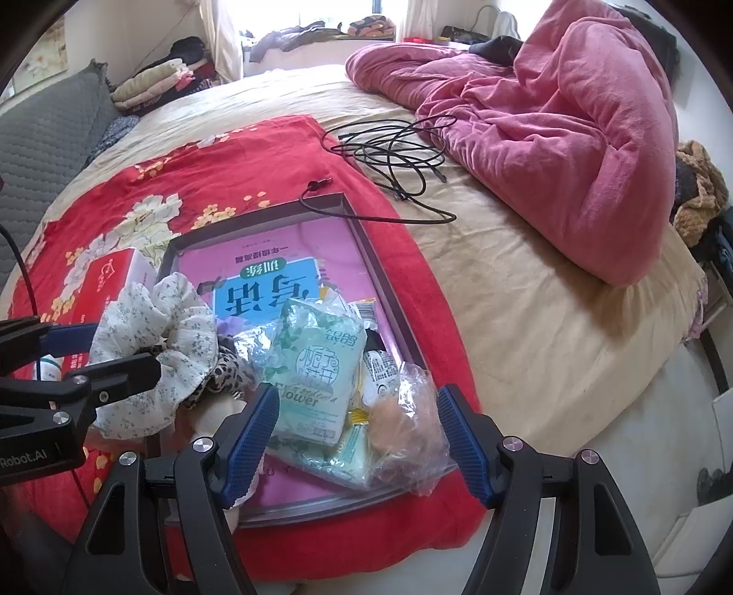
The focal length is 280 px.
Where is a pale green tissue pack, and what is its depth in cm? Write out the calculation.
Location: (314, 358)
Edges: (268, 358), (357, 378)
Span in the image = √((357 − 268)² + (378 − 358)²) = 91 px
Real span ≈ 5.3 cm
Depth = focal length × real span ÷ span in the image = 280 × 5.3 ÷ 91 = 16.3 cm
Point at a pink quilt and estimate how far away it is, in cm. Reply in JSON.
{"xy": [571, 135], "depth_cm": 21.9}
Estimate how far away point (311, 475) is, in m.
0.18
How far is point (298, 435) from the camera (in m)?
0.15
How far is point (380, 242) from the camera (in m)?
0.29
